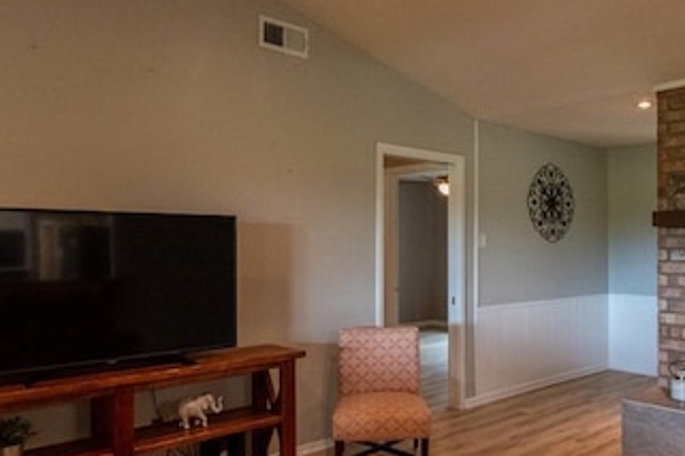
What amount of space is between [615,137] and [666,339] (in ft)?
8.16

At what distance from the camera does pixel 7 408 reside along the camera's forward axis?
264 cm

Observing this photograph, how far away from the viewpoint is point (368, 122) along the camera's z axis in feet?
13.6

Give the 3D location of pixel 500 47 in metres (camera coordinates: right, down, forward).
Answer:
(1.00, -1.12, 3.63)

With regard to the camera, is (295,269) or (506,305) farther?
(506,305)

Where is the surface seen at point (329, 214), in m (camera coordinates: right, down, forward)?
(-0.05, -0.09, 3.98)

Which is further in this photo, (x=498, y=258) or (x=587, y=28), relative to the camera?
(x=498, y=258)

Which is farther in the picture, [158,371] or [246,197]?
[246,197]

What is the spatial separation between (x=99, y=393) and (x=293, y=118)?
1.90m

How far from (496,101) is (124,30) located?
2516 millimetres

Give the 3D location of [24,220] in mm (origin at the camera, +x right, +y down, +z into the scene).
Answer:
(-1292, -29, 2760)

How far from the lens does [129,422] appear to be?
2.86 m

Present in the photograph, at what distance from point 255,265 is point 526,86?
220 cm

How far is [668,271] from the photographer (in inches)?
140

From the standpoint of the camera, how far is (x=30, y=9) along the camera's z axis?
3083 mm

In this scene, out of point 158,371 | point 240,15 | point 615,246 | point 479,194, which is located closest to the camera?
point 158,371

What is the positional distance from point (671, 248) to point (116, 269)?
3.18 m

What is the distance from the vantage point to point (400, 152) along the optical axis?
4.34m

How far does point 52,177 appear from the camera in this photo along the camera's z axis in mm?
3126

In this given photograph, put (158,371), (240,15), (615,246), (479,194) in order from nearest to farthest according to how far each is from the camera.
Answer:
1. (158,371)
2. (240,15)
3. (479,194)
4. (615,246)

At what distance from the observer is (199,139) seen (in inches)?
138

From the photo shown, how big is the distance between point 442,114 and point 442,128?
12 centimetres

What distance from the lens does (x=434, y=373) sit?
5.85 metres
